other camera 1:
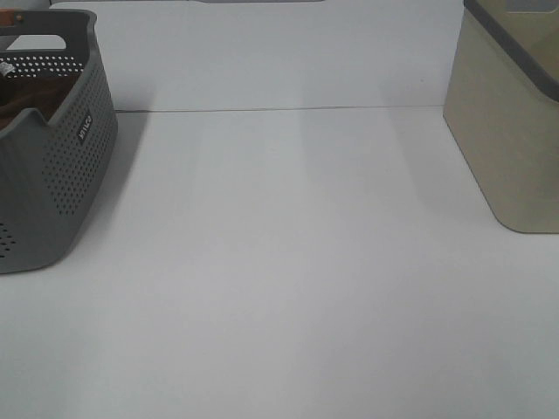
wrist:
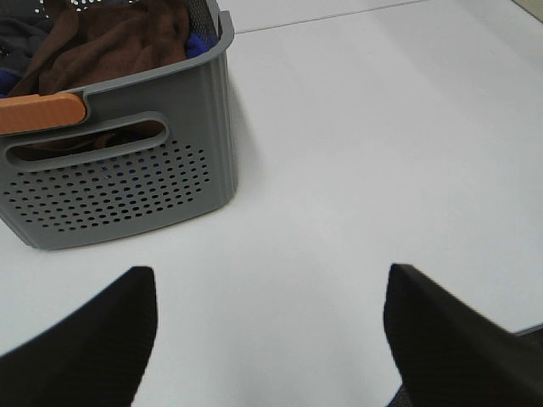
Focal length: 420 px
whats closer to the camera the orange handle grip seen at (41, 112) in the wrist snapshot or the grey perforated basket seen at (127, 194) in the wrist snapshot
Of the two, the orange handle grip seen at (41, 112) in the wrist snapshot and the grey perforated basket seen at (127, 194) in the wrist snapshot, the one nearest the camera is the orange handle grip.
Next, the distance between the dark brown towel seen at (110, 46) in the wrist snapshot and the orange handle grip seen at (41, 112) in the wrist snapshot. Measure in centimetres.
Straight-line distance, the dark brown towel seen at (110, 46) in the wrist snapshot to the orange handle grip seen at (41, 112) in the wrist snapshot: 22.0 cm.
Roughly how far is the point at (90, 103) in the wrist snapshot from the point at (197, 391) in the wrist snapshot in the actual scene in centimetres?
The direct distance between the point at (90, 103) in the wrist snapshot and the point at (197, 391) in the wrist snapshot works out to 23.9 cm.
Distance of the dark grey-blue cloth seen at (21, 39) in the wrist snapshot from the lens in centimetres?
The depth of the dark grey-blue cloth seen at (21, 39) in the wrist snapshot is 52.4 cm.
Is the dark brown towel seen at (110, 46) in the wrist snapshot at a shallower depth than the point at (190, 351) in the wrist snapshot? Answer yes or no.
no
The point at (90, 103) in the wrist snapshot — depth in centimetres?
The distance from the camera to the point at (90, 103) in the wrist snapshot is 30.3 cm.
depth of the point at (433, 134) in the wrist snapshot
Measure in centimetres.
Relative to the camera, the point at (433, 134) in the wrist snapshot sits at a depth of 53.4 cm.
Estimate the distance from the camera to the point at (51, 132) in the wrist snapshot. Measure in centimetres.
The distance between the lens and the point at (51, 132) in the wrist snapshot is 31.3 cm.
